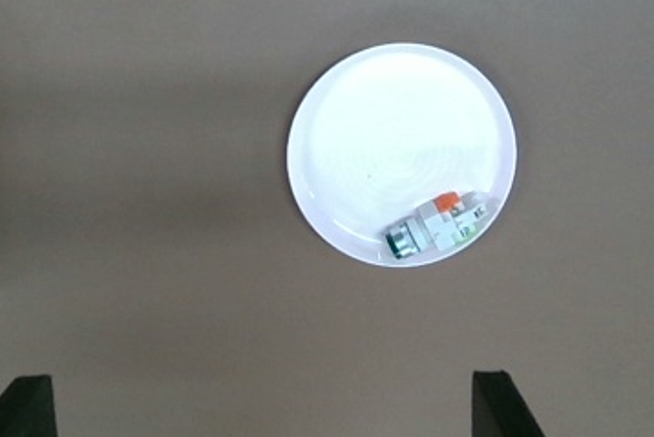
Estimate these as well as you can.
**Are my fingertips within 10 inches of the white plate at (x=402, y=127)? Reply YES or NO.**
NO.

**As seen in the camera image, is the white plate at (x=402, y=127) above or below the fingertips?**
Above.

